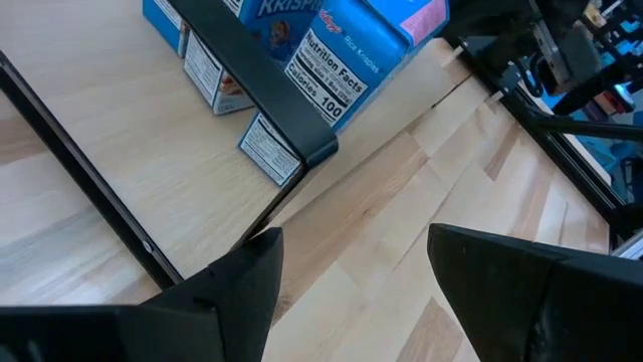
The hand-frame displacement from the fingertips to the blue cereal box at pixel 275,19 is 1.4 inches to the left, 3.1 inches up and 3.8 inches forward.
